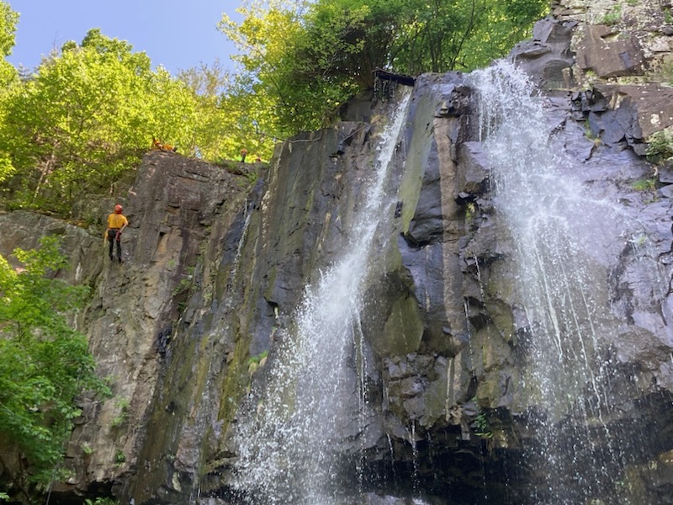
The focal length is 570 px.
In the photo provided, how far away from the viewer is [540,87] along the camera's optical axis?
1078 centimetres

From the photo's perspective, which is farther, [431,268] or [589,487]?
[431,268]

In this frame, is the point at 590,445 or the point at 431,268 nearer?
the point at 590,445

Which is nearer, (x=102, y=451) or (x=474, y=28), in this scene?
(x=102, y=451)

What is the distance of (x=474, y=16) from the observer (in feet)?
53.2

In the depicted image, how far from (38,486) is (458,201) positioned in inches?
395

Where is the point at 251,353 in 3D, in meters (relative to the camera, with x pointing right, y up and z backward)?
(-1.52, -1.82, -10.28)

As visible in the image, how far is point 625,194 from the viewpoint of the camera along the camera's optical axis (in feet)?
26.5

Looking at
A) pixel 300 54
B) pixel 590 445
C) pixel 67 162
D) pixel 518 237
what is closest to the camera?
pixel 590 445

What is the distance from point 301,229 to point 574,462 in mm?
6717

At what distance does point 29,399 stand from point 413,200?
25.2 feet

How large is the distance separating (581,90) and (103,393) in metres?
10.9

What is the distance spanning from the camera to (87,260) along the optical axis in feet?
50.6

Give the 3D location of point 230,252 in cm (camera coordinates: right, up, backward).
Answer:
(-252, -1, -1352)

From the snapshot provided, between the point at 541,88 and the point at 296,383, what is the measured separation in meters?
7.01

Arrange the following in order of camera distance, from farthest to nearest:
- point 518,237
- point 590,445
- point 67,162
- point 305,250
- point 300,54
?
1. point 67,162
2. point 300,54
3. point 305,250
4. point 518,237
5. point 590,445

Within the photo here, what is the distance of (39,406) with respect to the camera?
11875 mm

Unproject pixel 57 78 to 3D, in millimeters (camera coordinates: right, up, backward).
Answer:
(-8526, 5311, -17484)

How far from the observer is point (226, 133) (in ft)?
71.5

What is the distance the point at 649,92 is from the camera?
9023 mm

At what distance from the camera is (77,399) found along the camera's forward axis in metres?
12.6

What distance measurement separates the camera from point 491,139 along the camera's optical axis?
388 inches

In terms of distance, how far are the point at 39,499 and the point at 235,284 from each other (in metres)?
5.90
